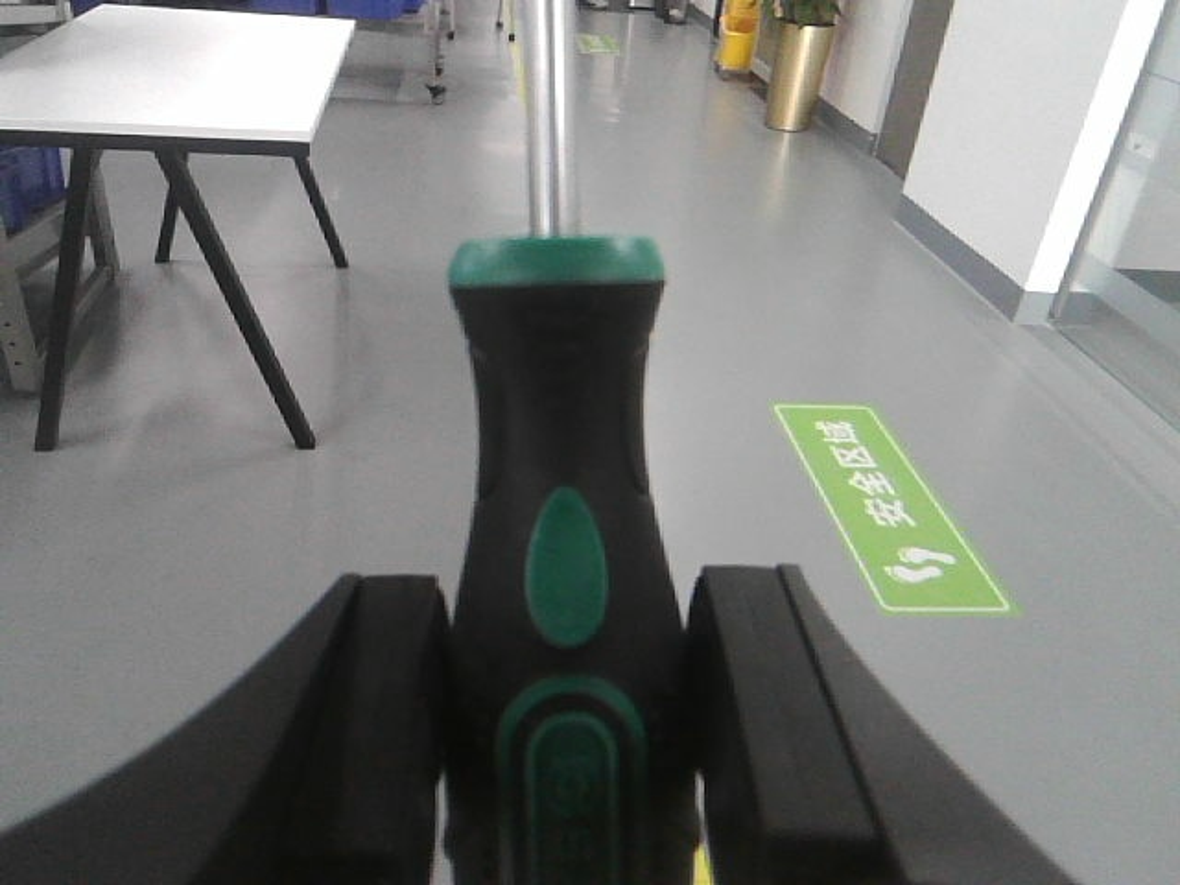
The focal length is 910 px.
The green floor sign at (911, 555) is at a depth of 71.4 in.
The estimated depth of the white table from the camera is 69.3 in.
